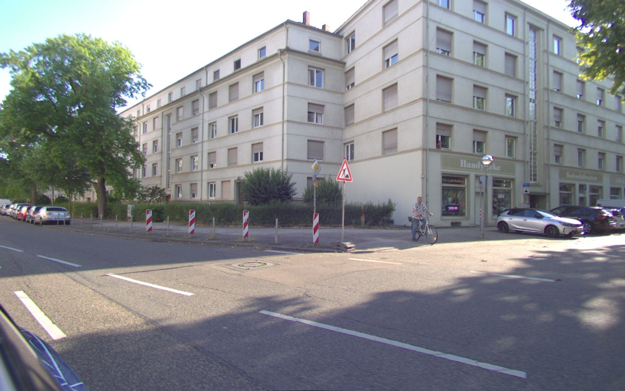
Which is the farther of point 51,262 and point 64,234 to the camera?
point 64,234

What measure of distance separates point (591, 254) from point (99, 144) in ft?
110

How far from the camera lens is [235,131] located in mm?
30945

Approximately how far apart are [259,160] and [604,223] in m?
23.6

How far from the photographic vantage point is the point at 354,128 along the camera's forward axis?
26.5 meters

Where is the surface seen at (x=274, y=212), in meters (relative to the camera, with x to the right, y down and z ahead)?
(-1.96, 1.03, 19.10)

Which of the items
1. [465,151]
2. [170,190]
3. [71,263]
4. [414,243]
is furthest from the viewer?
[170,190]

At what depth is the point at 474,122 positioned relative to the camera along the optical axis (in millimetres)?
22168

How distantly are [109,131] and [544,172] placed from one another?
36.3 metres

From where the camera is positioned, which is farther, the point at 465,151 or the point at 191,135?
the point at 191,135

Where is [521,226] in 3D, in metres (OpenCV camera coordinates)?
(11.78, 1.74, 17.86)

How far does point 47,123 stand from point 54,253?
22474 mm

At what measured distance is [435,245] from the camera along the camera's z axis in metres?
11.9

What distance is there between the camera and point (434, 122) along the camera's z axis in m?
20.4

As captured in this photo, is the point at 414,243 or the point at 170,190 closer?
the point at 414,243

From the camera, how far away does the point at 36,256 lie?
9.46 metres

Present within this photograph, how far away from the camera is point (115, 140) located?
2873cm

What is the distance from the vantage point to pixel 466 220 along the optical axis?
21.6 meters

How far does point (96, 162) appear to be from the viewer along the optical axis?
28.7 m

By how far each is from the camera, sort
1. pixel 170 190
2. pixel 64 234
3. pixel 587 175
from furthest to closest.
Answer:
pixel 170 190 > pixel 587 175 > pixel 64 234

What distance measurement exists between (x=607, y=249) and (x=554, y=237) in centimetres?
643

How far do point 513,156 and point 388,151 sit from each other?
10178 mm

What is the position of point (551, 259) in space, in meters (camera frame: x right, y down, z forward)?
(6.38, 1.65, 8.49)
